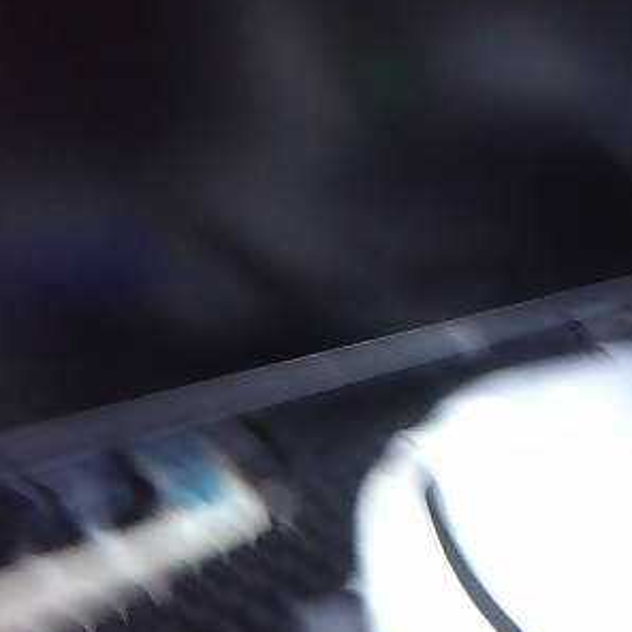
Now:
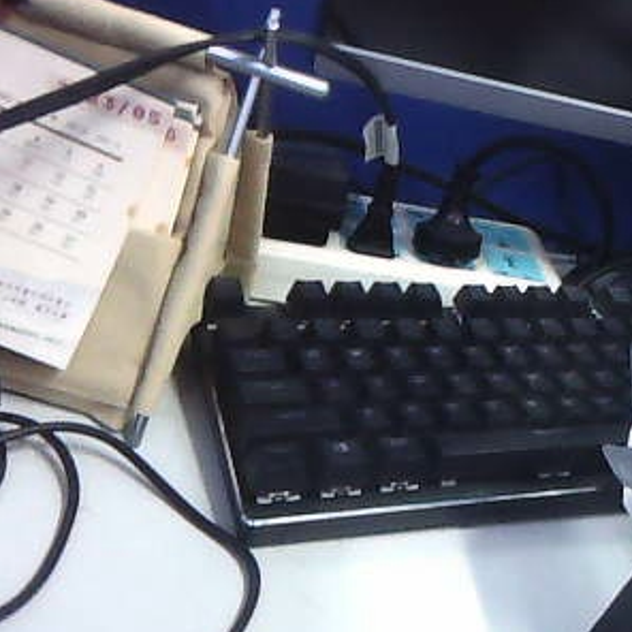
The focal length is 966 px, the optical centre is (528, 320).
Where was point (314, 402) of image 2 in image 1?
out of view
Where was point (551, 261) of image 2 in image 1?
[250, 479]
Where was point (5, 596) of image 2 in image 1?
out of view
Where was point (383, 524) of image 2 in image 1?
out of view
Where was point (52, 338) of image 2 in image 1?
out of view
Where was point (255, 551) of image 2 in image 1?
out of view
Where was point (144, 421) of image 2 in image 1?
out of view
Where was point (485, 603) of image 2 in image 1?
out of view
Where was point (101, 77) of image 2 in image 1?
out of view
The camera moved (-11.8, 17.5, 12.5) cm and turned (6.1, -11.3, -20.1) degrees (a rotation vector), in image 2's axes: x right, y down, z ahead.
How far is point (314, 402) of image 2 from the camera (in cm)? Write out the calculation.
Match in image 1: out of view, so can't triangulate
Depth ~ 39.1 cm
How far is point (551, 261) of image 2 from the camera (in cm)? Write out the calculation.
Match in image 1: (250, 479)
Lens distortion: small
With the camera's turn undone = (250, 479) rotated by (-6.1, 11.3, 20.1) degrees = (387, 505)
Disparity in y = 505 - 261 = 244 px
Pixels from centre = 505 - 320 = 185 px
Depth = (focal length * move down - pixels from centre * move ahead) / disparity = (966 * 17.5 - 185 * 12.5) / 244 = (16905 - 2312.5) / 244 = 14592.5 / 244 = 59.8 cm
